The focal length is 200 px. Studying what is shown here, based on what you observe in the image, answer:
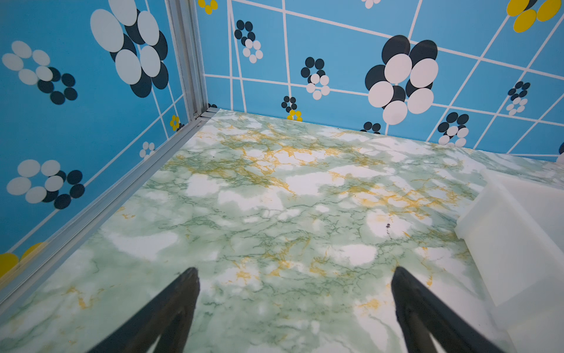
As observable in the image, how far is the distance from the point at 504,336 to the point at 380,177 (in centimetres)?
20.2

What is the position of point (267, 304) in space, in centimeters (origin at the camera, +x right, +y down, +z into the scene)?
(-2.2, 11.5, 17.3)

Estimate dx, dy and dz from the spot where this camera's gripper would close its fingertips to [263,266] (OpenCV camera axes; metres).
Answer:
(-0.029, 0.045, 0.104)

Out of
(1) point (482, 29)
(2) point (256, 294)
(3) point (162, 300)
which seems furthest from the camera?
(1) point (482, 29)

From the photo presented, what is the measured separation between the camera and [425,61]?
16.15 inches

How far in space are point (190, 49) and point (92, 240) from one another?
0.36 m

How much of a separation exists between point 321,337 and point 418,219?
0.19 m

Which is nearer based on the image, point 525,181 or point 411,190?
point 525,181

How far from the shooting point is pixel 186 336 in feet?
0.29

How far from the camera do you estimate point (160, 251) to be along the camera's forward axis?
198mm

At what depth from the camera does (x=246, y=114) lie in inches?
17.84

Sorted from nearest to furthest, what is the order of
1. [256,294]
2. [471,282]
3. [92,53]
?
1. [256,294]
2. [471,282]
3. [92,53]

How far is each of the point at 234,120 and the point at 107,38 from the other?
0.21m

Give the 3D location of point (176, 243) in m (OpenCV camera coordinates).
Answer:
(-0.122, 0.077, 0.206)

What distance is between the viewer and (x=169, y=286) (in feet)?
0.25

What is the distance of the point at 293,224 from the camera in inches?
9.44

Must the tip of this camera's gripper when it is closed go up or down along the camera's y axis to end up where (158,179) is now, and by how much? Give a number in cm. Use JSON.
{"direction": "up", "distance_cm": 3.1}

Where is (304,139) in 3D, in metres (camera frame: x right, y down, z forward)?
(0.023, -0.046, 0.397)

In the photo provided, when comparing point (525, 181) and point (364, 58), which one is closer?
point (525, 181)

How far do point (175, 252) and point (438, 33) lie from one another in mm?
544

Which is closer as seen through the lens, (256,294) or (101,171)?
(256,294)

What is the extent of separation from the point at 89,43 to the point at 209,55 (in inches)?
8.45

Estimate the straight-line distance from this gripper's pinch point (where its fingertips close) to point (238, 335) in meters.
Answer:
0.10

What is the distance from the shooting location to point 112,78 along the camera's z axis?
10.87 inches

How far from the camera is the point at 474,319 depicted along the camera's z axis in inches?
7.10

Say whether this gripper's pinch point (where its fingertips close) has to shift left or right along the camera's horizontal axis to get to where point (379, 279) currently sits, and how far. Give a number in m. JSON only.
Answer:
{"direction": "right", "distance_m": 0.088}

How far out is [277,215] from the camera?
24.8cm
